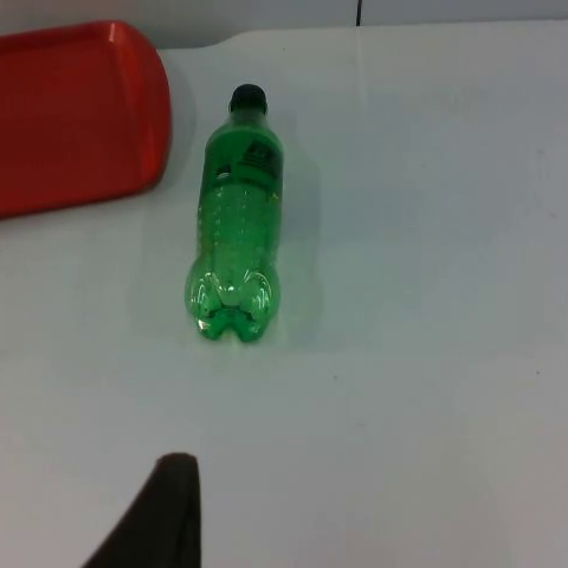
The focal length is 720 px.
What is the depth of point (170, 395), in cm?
46.1
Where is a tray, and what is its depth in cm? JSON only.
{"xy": [36, 121], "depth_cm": 65.4}
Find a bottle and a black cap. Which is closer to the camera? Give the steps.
Bottle: at (233, 281), depth ~ 45.4 cm
Black cap: at (249, 95), depth ~ 59.5 cm
Compare the depths: 45.4 < 59.5
Answer: bottle
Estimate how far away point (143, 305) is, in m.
0.511
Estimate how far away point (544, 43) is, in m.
0.694
